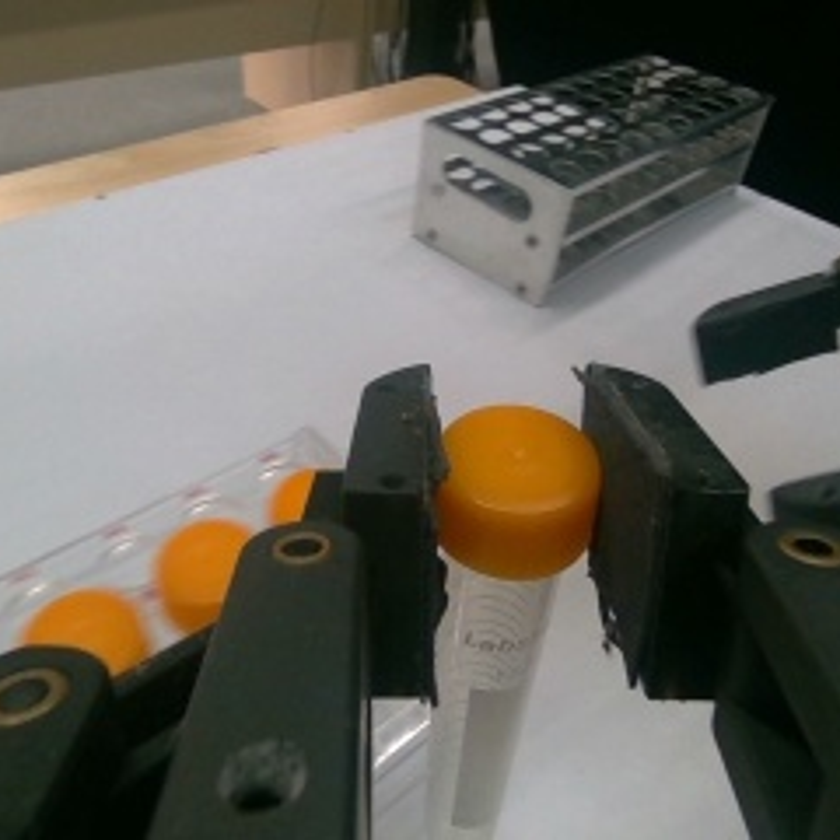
The width of the metal tube rack at pixel (589, 141) is 11 centimeters.
The metal tube rack at pixel (589, 141) sits 43 centimeters from the camera.
